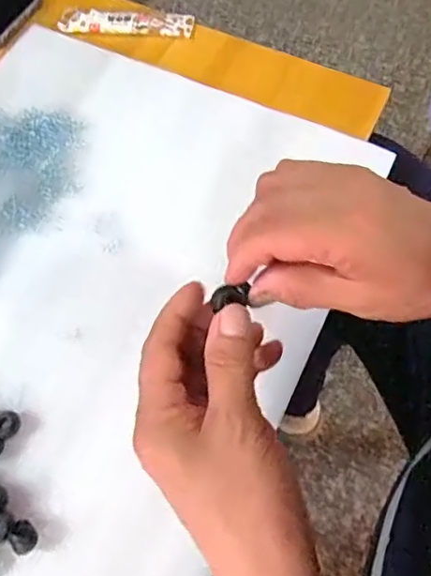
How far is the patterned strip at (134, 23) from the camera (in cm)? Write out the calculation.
Opposite edges: (58, 21), (195, 25)
True size ~ 13.7 cm
Apparent size = sqrt((195 - 58)**2 + (25 - 21)**2) = 137 px
Focal length ~ 550 px
Depth = focal length * true size / apparent size = 550 * 13.7 / 137 = 55.0 cm
